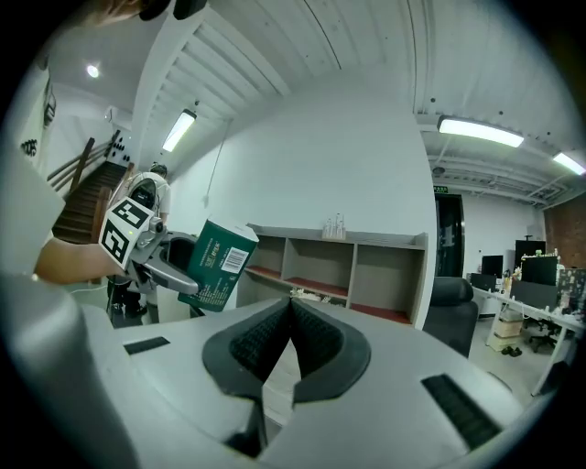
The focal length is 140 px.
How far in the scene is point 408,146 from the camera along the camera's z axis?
534 millimetres

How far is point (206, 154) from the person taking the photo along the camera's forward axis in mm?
1832

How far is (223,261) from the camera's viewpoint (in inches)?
7.83

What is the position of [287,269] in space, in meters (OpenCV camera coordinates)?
(-0.029, 0.187, 0.667)

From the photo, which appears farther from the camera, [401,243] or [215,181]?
[215,181]

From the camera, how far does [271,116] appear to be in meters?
1.137

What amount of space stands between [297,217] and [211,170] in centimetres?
150.2

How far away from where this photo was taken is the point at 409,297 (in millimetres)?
447

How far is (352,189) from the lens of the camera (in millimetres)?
675

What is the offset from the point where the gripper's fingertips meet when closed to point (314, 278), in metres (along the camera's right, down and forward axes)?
(0.122, 0.191, 0.599)

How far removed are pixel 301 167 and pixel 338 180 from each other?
27.7cm

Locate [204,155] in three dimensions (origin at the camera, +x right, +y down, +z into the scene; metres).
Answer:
(-1.457, -1.269, 1.881)

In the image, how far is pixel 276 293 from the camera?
800 mm

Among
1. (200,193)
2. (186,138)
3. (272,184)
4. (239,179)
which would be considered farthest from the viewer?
(186,138)

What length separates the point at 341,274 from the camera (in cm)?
63.9

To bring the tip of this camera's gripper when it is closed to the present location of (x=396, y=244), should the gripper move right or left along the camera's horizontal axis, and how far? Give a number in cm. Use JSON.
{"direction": "right", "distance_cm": 37.9}

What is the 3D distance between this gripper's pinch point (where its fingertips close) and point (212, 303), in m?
0.195

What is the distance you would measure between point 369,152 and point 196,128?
2678 mm

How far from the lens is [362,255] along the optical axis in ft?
1.972

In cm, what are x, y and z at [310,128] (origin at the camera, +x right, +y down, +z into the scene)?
(13.2, -75.6, 86.8)

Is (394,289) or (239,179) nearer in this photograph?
(394,289)

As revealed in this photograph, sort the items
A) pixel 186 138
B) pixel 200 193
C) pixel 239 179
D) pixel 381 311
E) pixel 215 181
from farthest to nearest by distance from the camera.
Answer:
pixel 186 138
pixel 200 193
pixel 215 181
pixel 239 179
pixel 381 311

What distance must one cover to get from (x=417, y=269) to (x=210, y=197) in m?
1.869

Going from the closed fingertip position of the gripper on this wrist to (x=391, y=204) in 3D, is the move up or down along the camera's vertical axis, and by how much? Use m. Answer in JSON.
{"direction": "up", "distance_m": 0.182}

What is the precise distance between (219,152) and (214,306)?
1.999 metres

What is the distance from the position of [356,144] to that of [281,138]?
611 millimetres

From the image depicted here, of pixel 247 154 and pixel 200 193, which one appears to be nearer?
pixel 247 154
